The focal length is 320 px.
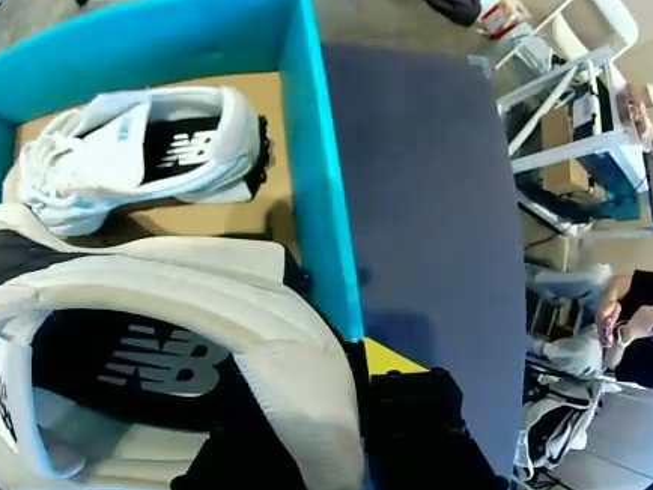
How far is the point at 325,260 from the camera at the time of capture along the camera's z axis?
22.7cm

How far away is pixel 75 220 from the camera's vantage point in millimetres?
229

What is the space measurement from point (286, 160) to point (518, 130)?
1.374 metres

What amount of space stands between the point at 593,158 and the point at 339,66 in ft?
3.031

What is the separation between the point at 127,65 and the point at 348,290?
0.286m

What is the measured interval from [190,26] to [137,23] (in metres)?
0.047

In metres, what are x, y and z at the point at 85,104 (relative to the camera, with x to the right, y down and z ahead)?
(-0.280, -0.153, 0.258)

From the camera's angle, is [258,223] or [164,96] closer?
[164,96]

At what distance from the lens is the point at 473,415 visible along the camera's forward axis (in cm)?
38.6

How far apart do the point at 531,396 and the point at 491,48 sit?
1.763 metres

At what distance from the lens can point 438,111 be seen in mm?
367

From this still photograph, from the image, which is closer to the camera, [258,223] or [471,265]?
[258,223]

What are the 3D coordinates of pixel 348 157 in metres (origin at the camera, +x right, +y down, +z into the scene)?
(0.024, -0.097, 0.342)

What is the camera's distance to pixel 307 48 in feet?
0.613

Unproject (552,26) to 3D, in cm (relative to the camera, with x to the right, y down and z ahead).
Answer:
(111.8, -107.0, 98.3)

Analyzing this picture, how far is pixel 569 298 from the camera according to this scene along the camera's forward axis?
3.001 feet

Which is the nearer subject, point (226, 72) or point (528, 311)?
point (226, 72)

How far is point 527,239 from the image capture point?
1353 millimetres

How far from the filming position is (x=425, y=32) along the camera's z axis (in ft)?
4.110

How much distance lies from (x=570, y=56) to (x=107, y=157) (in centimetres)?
177.4

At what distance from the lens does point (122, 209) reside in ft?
0.908

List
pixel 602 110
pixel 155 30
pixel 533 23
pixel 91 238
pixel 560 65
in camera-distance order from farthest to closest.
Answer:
pixel 560 65 → pixel 533 23 → pixel 602 110 → pixel 91 238 → pixel 155 30

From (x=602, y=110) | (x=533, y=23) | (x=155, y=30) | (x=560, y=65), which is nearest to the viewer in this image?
(x=155, y=30)
